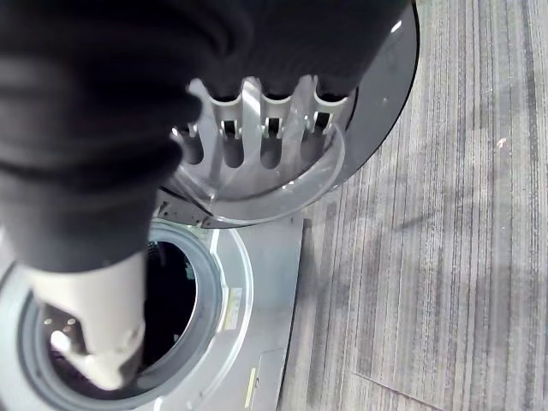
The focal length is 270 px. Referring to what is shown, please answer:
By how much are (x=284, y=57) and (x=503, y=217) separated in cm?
49.5

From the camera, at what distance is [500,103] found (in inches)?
17.10

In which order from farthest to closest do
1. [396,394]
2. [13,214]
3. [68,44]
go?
1. [396,394]
2. [13,214]
3. [68,44]

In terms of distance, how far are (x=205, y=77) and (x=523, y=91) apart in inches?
22.08

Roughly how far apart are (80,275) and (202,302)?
1.535 feet

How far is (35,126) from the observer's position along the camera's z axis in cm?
5.4

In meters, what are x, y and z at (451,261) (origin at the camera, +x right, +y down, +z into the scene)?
(0.314, 0.068, 0.461)

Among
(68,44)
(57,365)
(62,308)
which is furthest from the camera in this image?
(57,365)

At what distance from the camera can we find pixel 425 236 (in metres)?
0.49

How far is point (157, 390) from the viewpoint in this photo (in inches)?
17.85

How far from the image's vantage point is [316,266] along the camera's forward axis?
2.190 feet

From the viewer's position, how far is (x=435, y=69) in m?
0.52

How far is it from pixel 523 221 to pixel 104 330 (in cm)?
53.4

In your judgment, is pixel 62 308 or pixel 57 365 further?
pixel 57 365

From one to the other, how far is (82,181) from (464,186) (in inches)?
21.66

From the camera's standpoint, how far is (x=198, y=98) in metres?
0.08

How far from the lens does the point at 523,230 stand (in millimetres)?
398

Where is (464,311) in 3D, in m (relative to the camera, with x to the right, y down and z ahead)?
(0.321, 0.146, 0.440)

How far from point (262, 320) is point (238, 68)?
0.58 metres

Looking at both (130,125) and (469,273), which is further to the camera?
(469,273)

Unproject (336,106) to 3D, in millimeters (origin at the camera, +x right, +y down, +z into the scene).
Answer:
(33, -56, 130)

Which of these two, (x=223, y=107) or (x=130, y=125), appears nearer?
(x=130, y=125)

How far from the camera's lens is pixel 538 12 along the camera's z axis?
1.329 feet
